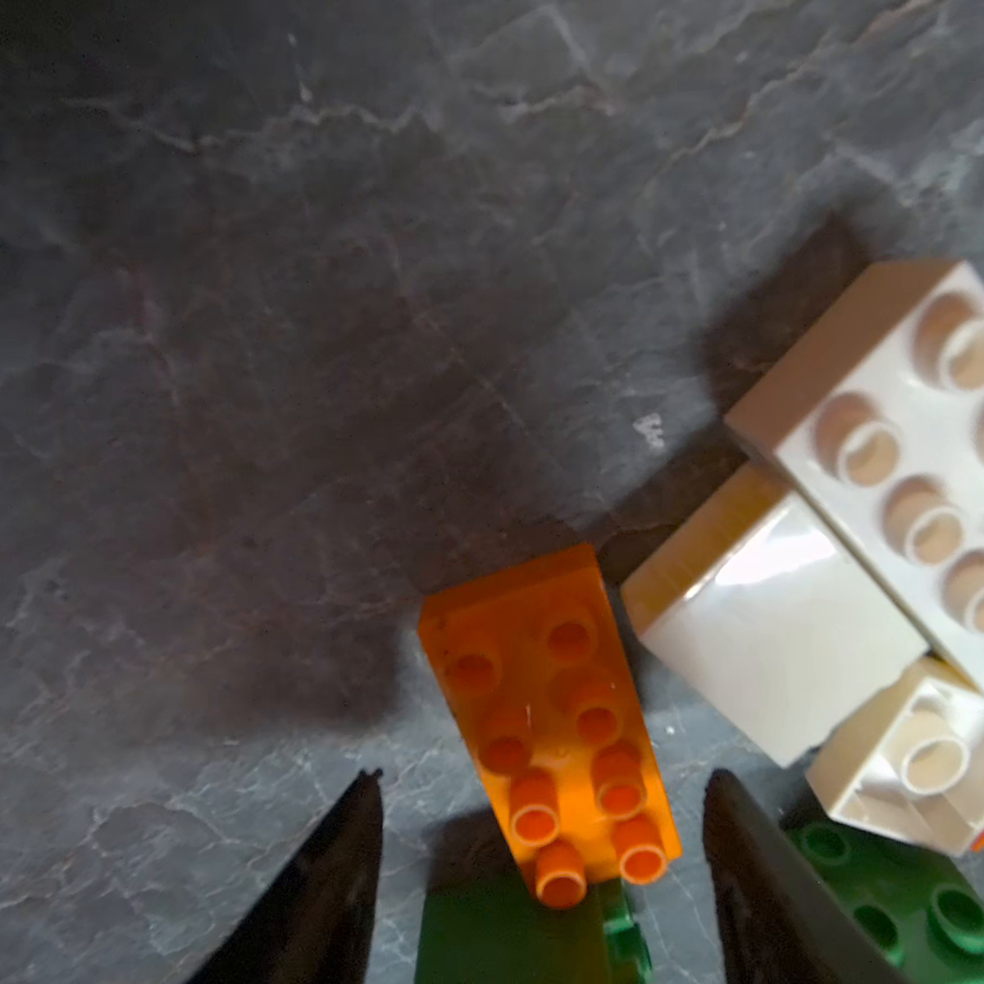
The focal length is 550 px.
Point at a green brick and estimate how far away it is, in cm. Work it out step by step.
Position in the image: (510, 932)
Opposite edges: (421, 928), (639, 928)
Size in the image = 639 − 421 = 218 px
Physical size ≈ 4.6 cm
Distance = focal length × physical size / size in the image = 550 × 4.6 / 218 = 11.6 cm
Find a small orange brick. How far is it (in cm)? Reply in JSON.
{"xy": [551, 723], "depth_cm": 9.7}
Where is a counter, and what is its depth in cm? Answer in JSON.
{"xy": [104, 383], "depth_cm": 8.4}
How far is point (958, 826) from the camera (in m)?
0.108
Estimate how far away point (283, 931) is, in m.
0.064
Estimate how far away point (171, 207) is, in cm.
7.8
